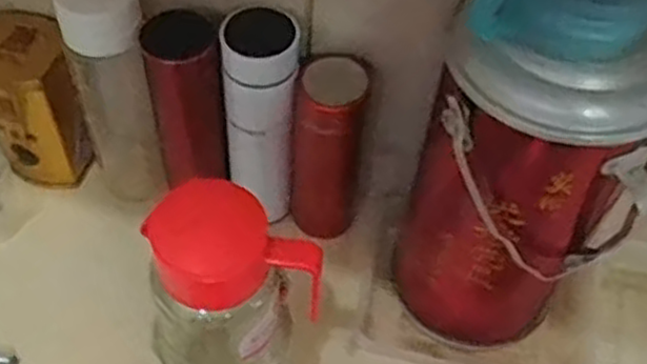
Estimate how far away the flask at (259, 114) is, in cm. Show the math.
Edge pixels: (272, 7), (272, 222)
Actual size ≈ 19.5 cm
Size in the image = 222 - 7 = 215 px
Focal length ≈ 770 px
Distance from the camera = focal length * actual size / size in the image = 770 * 19.5 / 215 = 69.8 cm
